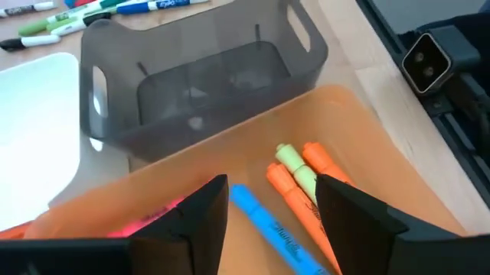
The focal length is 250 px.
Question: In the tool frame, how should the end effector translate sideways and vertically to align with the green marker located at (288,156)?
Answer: The sideways and vertical offset from the gripper's axis to the green marker located at (288,156) is 2.6 centimeters to the right and 3.3 centimeters down.

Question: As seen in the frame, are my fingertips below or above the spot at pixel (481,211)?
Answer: In the frame, the fingertips are above the spot at pixel (481,211).

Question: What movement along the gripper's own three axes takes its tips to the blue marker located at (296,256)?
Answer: About 2.7 centimeters to the right, 9.1 centimeters down and 4.8 centimeters forward.

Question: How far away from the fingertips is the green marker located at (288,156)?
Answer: 11.4 centimeters in a straight line.

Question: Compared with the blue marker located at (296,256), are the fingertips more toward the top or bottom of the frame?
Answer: The fingertips are nearer the top of the frame than the blue marker located at (296,256).

